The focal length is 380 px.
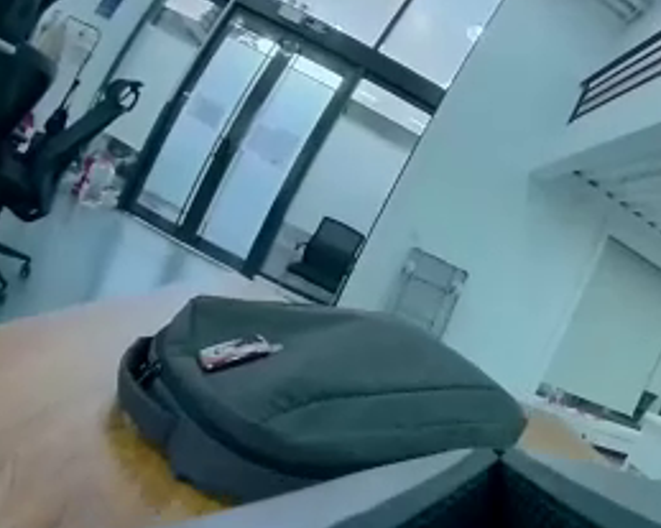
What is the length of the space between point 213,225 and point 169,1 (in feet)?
8.969

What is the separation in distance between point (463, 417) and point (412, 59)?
436.7cm

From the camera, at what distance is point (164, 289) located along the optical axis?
2.350ft

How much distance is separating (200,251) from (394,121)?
248.8cm

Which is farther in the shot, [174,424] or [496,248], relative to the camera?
[496,248]

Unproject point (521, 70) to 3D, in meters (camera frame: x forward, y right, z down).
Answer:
(3.565, 1.929, -2.176)

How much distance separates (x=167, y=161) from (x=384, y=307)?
9.262 ft

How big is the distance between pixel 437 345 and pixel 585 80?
4500mm

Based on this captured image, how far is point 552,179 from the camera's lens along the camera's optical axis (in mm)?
3587

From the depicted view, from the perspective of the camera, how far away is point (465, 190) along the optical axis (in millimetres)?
3728

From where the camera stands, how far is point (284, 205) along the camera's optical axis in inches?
166.52

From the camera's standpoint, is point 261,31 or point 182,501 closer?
point 182,501

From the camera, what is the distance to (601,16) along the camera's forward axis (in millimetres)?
3329

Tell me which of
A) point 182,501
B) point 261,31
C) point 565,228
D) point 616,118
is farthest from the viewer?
point 261,31

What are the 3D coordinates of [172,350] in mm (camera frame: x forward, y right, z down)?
(411, -163, 86)

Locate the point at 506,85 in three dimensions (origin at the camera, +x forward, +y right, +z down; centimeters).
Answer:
(360.7, 175.6, -196.7)

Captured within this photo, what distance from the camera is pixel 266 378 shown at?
1.229 feet

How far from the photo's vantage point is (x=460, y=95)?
145.57 inches

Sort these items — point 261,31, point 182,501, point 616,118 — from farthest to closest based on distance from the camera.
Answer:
1. point 261,31
2. point 616,118
3. point 182,501

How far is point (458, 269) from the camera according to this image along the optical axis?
3.735m

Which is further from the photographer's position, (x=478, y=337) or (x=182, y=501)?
(x=478, y=337)

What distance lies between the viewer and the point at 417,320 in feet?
12.419

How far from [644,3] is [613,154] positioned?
8.497 feet
